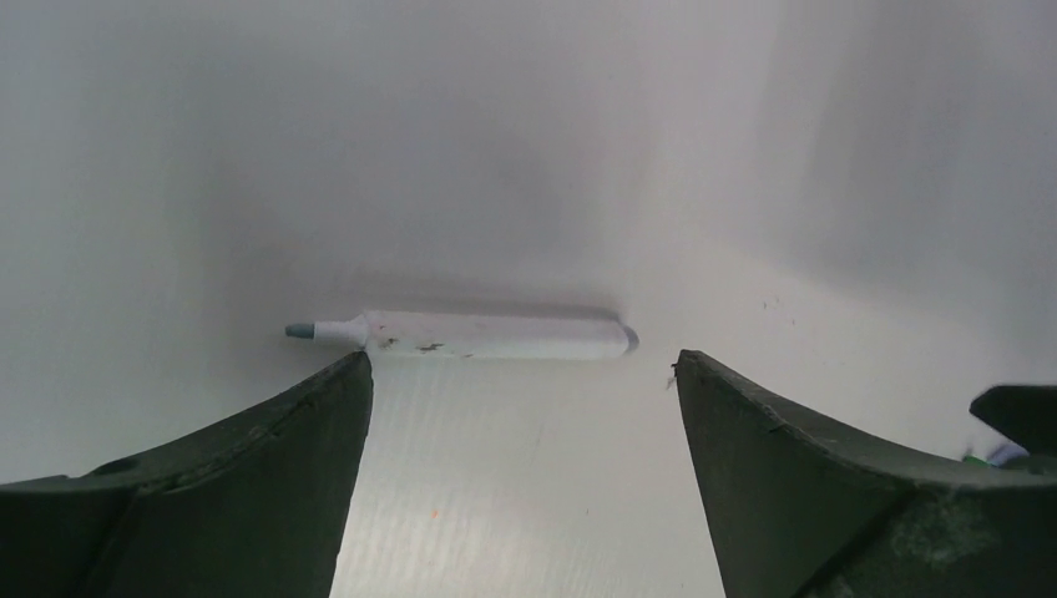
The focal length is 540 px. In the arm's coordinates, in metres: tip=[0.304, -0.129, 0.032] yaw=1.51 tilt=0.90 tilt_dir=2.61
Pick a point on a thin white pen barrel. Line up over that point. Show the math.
Thin white pen barrel: pixel (409, 333)
Spot straight below the gripper: (489, 350)
Offset right in the image: about -0.026 m
Offset up in the image: about 0.007 m
Image right, in the arm's axes = (cos(yaw), sin(yaw)) = (cos(1.51), sin(1.51)) = (0.061, 0.998)
Image up, in the arm's axes = (-sin(yaw), cos(yaw)) = (-0.998, 0.061)
Move = offset right * image right + offset up * image up = -0.026 * (0.061, 0.998) + 0.007 * (-0.998, 0.061) = (-0.009, -0.026) m
Goal = tip + move = (0.304, -0.129) + (-0.009, -0.026) = (0.295, -0.155) m
Length of the move = sqrt((-0.009)^2 + (-0.026)^2) = 0.028 m
Lined up to begin with (within 0.02 m)? 0.028 >= 0.02, so no
